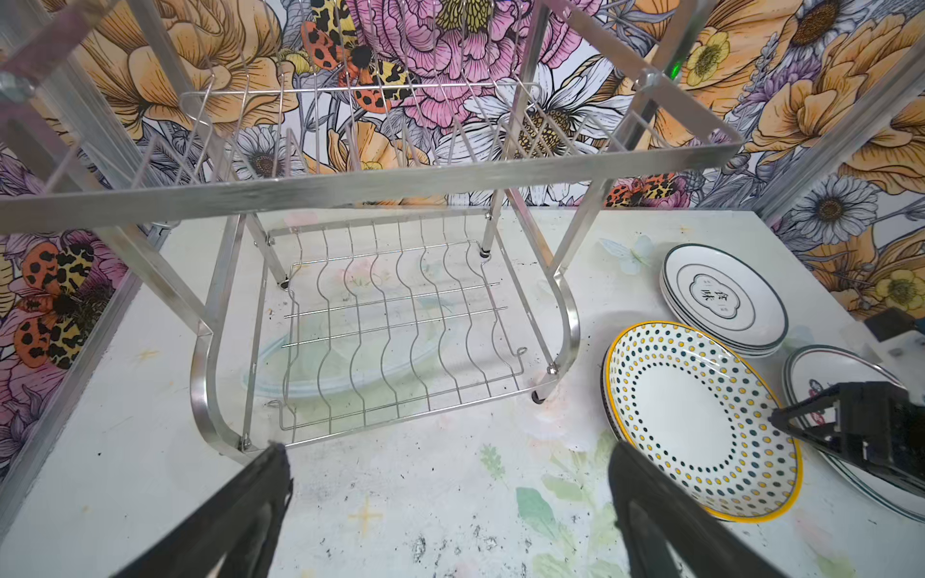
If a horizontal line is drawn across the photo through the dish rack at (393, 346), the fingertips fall below it.
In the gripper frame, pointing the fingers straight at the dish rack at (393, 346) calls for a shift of 7 centimeters left and 18 centimeters down.
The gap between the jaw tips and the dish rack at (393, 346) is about 34 centimeters.
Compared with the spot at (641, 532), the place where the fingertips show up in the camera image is higher.
